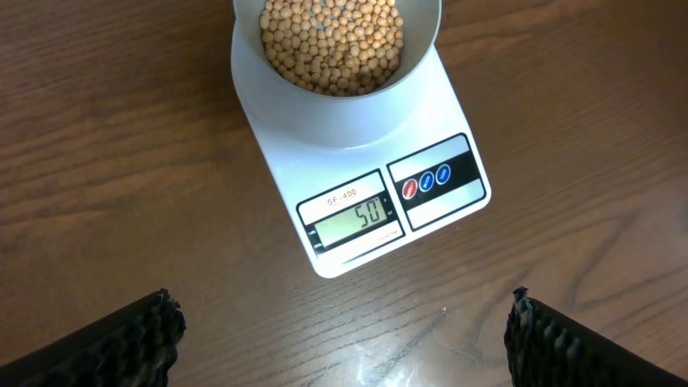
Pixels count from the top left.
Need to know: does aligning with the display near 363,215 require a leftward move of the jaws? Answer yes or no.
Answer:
No.
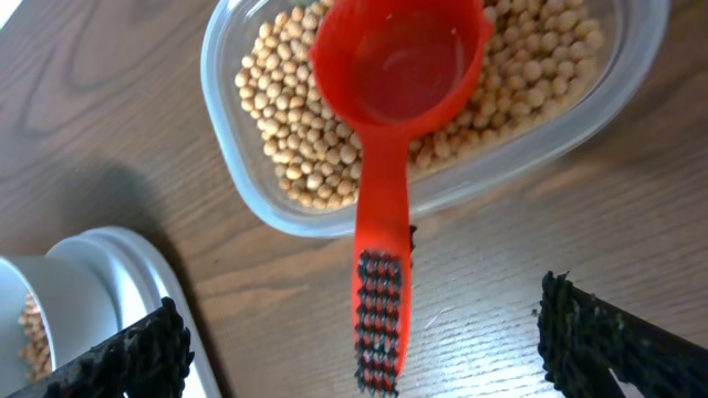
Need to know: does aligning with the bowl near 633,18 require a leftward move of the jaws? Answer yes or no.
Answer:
No.
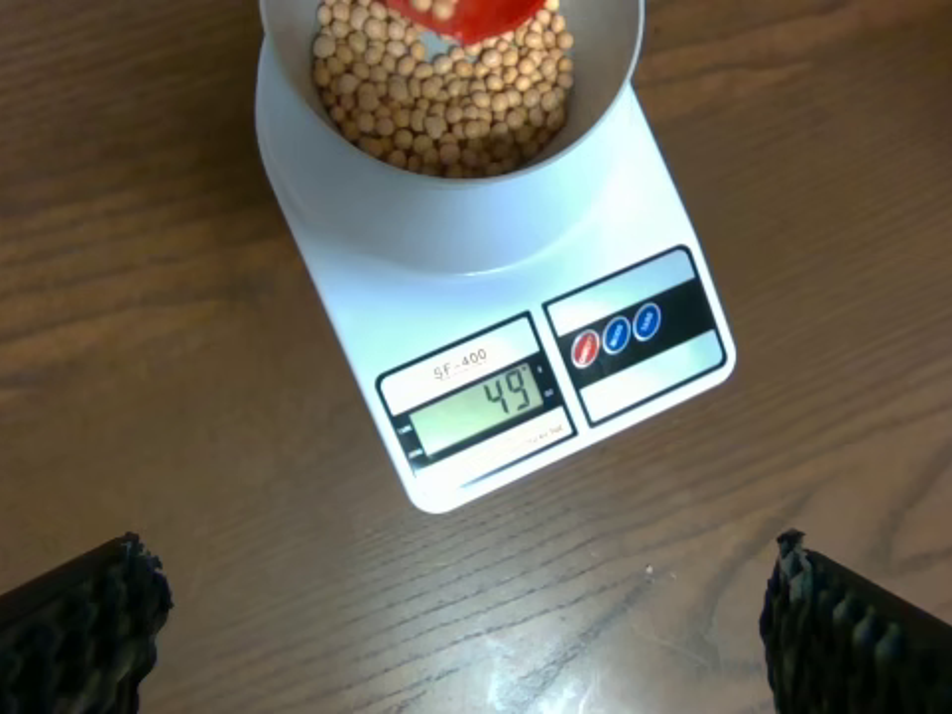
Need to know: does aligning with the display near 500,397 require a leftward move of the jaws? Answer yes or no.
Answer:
No.
